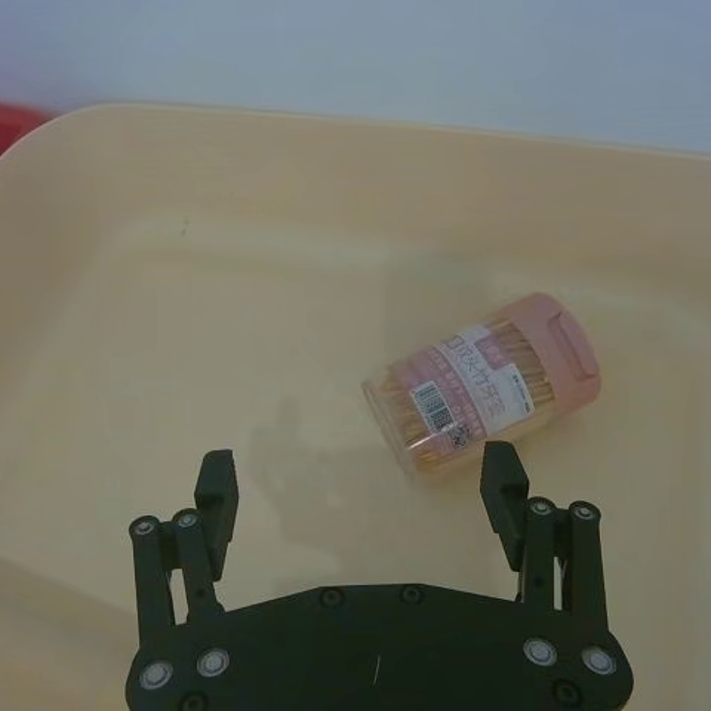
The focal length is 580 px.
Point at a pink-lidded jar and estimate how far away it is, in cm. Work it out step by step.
Position in the image: (519, 369)
Endpoints: (386, 435), (585, 335)
Size in the image = √((585 - 386)² + (435 - 335)²) = 223 px
Actual size ≈ 8.5 cm
Depth = focal length × actual size / size in the image = 580 × 8.5 / 223 = 22.1 cm
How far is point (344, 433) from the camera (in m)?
0.254
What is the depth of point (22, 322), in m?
0.292
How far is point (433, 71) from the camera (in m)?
0.222
